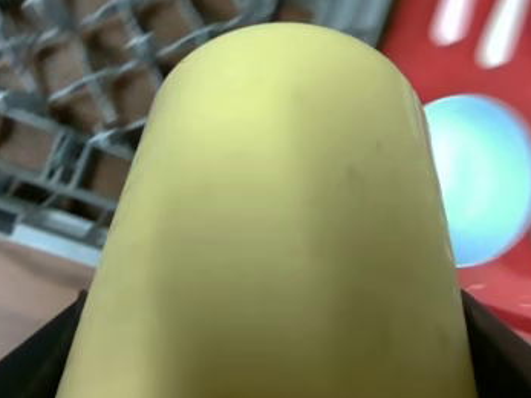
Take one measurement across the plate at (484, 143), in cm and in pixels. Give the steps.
Physical size ≈ 11.3 cm
Edges: (474, 94), (507, 250)
Size in pixels = sqrt((507 - 474)^2 + (250 - 94)^2) = 159 px
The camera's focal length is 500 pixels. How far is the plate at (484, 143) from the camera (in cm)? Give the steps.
Distance = focal length * physical size / size in pixels = 500 * 11.3 / 159 = 35.5 cm
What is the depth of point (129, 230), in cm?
7.7
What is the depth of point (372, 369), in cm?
6.0
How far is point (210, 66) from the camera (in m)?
0.092
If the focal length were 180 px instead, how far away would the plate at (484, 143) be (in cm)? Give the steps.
Distance = focal length * physical size / size in pixels = 180 * 11.3 / 159 = 12.8 cm
